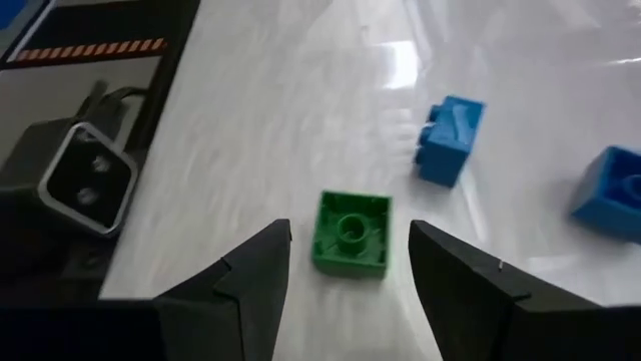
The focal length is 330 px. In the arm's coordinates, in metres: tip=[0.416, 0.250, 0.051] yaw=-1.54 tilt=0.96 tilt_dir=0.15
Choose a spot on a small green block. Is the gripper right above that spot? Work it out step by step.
Small green block: pixel (350, 233)
Where the gripper would land: (357, 268)
Gap right in the image: about -0.003 m
Gap up in the image: about 0.016 m
Image right, in the arm's axes = (cos(yaw), sin(yaw)) = (cos(-1.54), sin(-1.54)) = (0.031, -1.000)
Image up, in the arm's axes = (-sin(yaw), cos(yaw)) = (1.000, 0.031)
Move = gap right * image right + gap up * image up = -0.003 * (0.031, -1.000) + 0.016 * (1.000, 0.031) = (0.016, 0.003) m
Goal = tip + move = (0.416, 0.250) + (0.016, 0.003) = (0.432, 0.253) m
Distance to move = sqrt(0.016^2 + 0.003^2) = 0.016 m
Lined up (within 0.02 m)? 0.016 < 0.02, so yes
